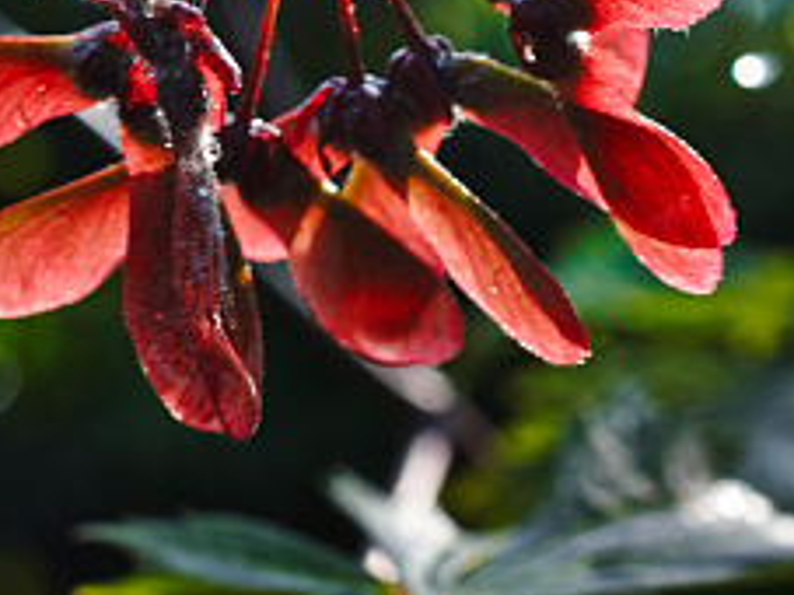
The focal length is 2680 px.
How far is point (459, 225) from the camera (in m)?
0.138
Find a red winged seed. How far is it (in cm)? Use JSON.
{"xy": [190, 299], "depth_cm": 12.8}
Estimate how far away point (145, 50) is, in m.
0.133
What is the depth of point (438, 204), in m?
0.140
